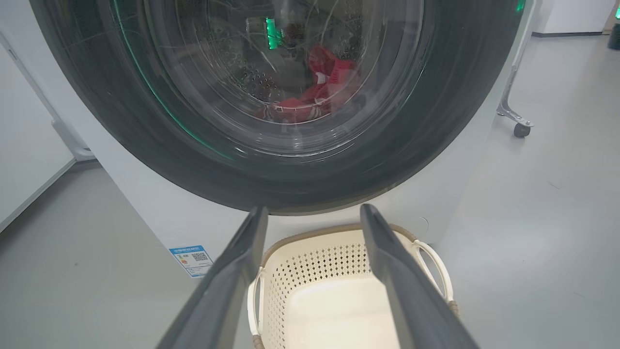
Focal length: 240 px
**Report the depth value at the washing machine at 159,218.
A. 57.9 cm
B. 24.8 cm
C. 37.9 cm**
C. 37.9 cm

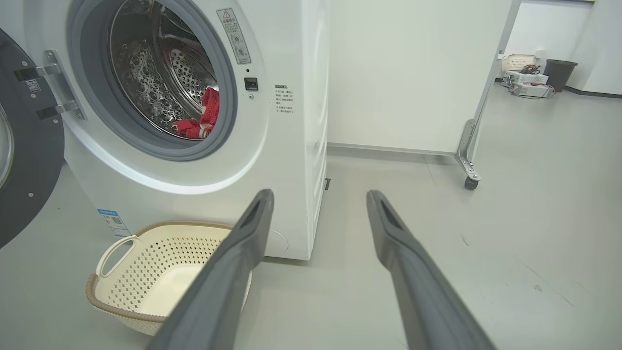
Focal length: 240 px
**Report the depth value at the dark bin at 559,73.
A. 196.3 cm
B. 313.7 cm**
A. 196.3 cm

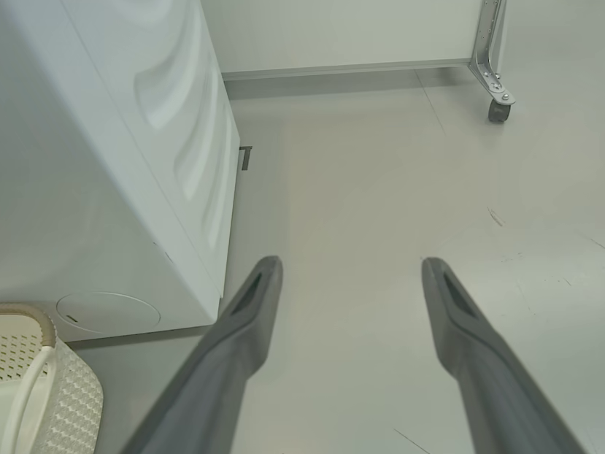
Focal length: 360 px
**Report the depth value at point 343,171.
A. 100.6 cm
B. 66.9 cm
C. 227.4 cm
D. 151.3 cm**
B. 66.9 cm

